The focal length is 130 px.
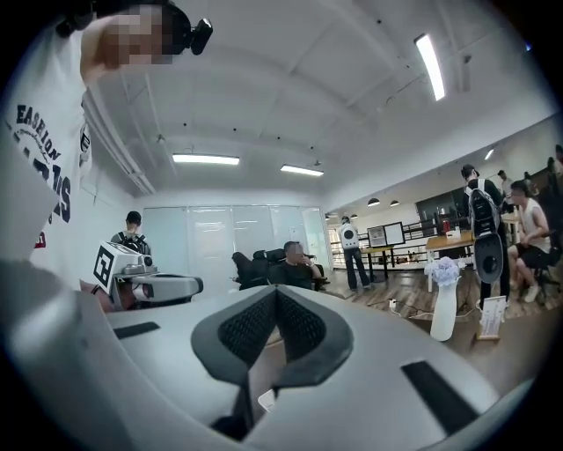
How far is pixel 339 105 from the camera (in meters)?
2.13

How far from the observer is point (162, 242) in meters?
2.48

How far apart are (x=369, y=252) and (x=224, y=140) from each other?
406.3 centimetres

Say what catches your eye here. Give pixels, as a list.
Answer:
- far-edge vase (442,311)

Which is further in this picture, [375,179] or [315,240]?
[315,240]

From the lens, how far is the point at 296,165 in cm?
391.9

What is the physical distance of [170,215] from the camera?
105.28 inches

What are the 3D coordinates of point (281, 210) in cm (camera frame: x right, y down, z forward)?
(7.5, -38.8, 402.2)

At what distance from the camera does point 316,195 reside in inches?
188.45

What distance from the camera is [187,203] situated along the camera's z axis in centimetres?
290.8

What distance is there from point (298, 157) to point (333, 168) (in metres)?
1.44

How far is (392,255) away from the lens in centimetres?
277.6

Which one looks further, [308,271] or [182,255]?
[182,255]

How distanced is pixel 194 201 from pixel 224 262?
1.69 meters

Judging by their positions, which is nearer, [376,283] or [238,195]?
[376,283]

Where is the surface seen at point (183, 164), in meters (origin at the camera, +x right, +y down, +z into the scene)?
(-2.463, -1.517, 2.859)

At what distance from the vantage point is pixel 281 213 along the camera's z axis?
157.39 inches

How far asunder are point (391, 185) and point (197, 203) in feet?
15.82
